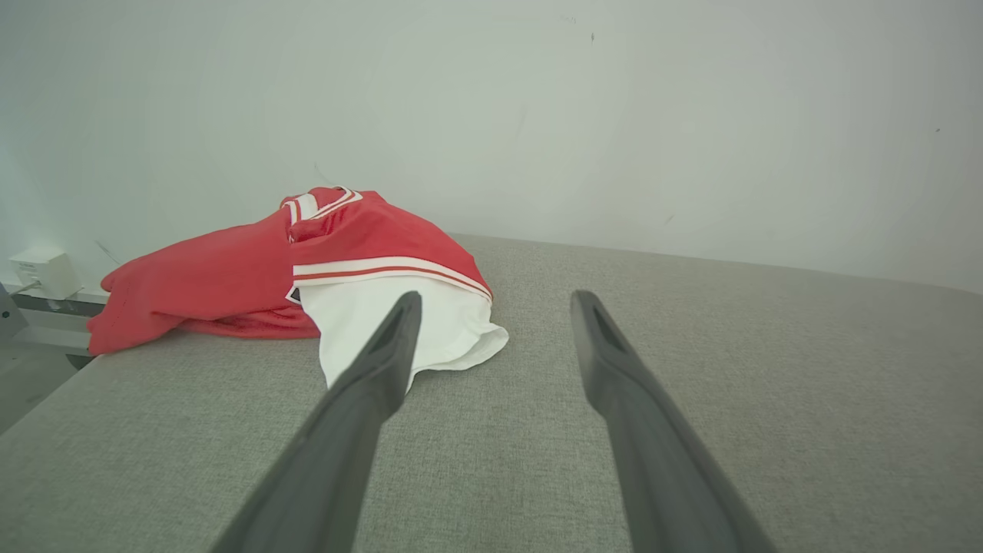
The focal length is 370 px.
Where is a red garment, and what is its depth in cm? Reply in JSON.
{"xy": [210, 286], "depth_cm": 27.1}
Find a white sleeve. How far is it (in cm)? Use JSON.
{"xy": [458, 342], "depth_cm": 26.4}
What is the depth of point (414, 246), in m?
0.310
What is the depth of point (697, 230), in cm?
63.0
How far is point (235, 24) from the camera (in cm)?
50.6
